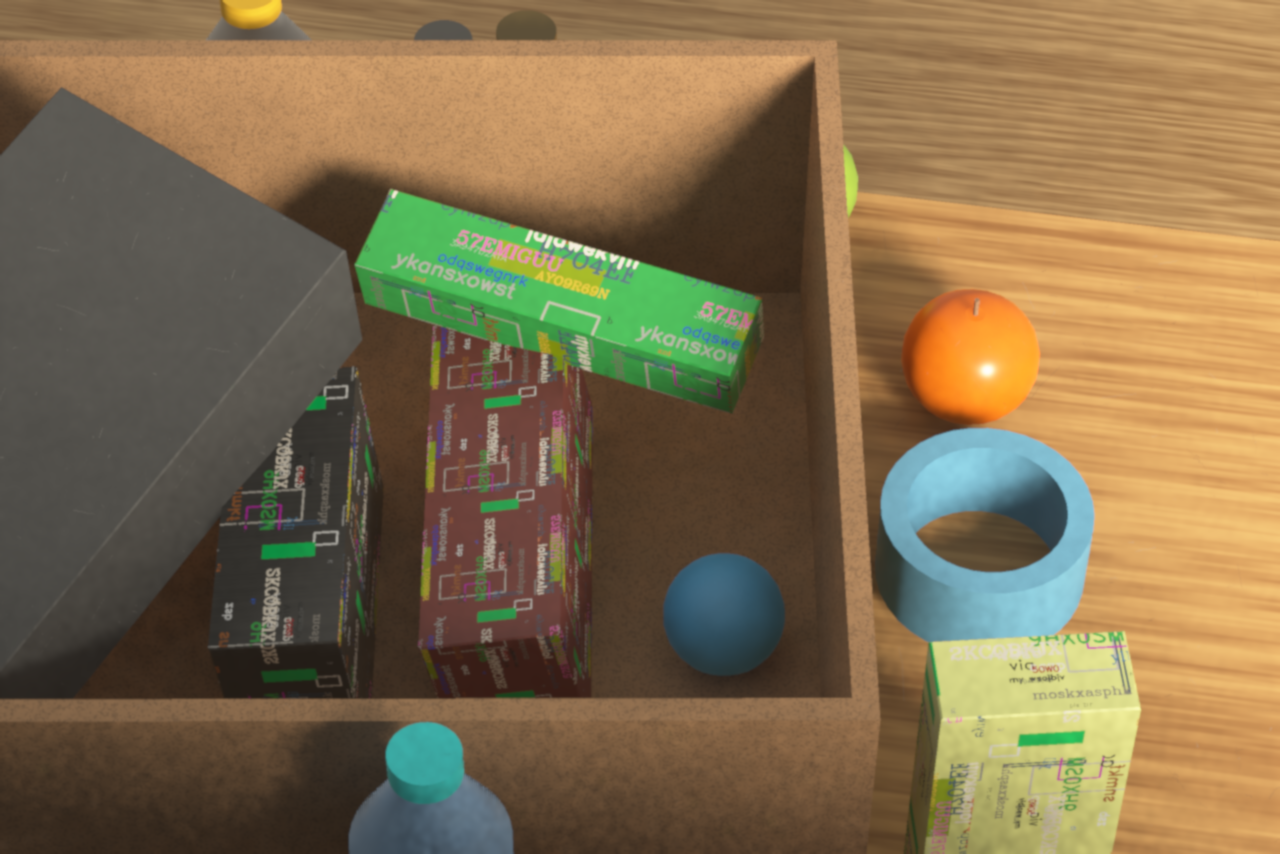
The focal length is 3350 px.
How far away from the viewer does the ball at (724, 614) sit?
154 cm
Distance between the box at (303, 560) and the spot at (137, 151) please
20 cm
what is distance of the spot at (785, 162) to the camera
166 cm
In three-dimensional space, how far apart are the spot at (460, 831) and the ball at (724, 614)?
25 cm
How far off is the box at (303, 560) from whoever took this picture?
150 cm
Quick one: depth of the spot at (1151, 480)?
166 cm
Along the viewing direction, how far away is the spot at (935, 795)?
140 cm
